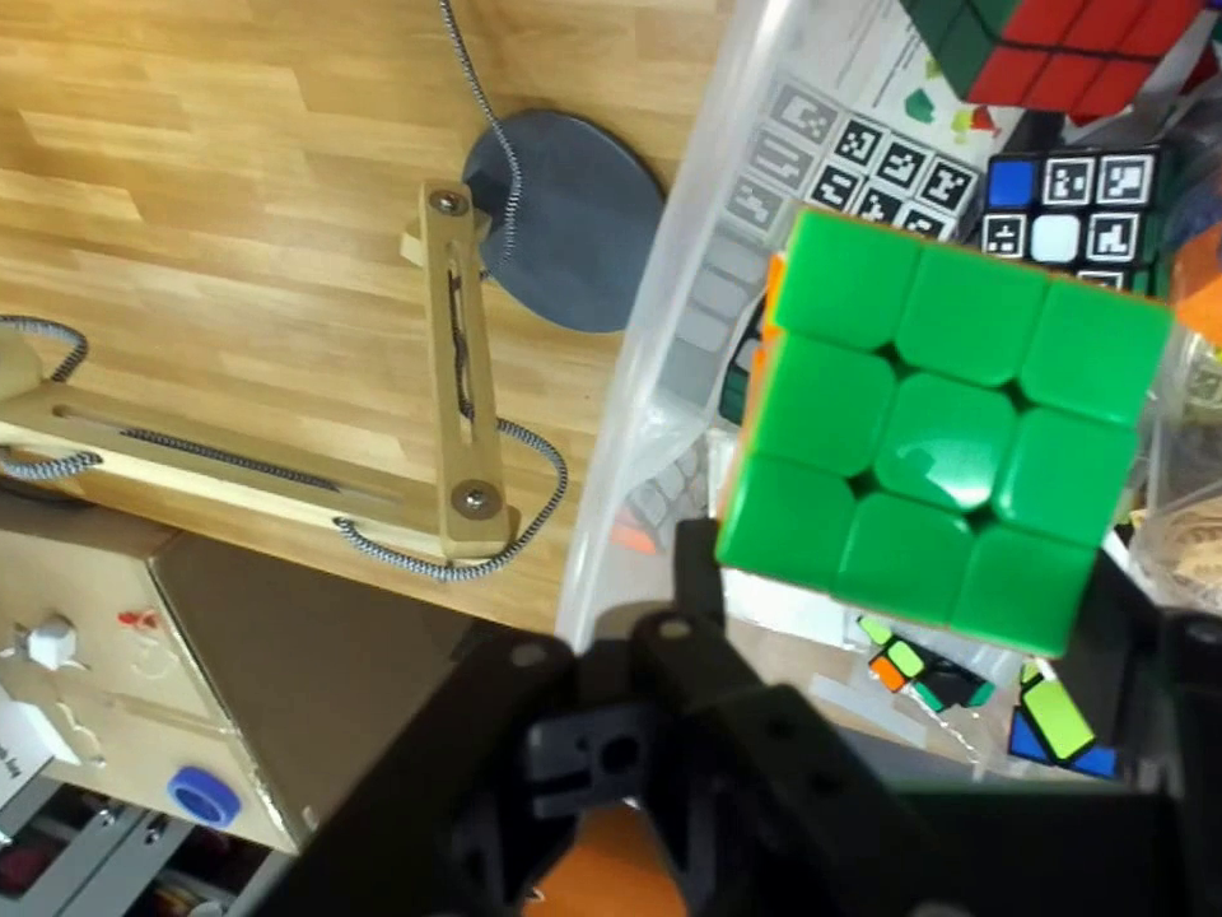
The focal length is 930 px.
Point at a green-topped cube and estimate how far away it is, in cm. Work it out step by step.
Pixel: (934, 460)
Opposite edges: (760, 387), (1123, 483)
Size in the image = sqrt((1123 - 760)^2 + (483 - 387)^2) = 375 px
Actual size: about 5.8 cm
Distance from the camera = focal length * actual size / size in the image = 930 * 5.8 / 375 = 14.4 cm
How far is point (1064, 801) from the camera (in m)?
0.095
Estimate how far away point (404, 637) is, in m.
1.589
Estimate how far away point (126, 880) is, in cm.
254.7
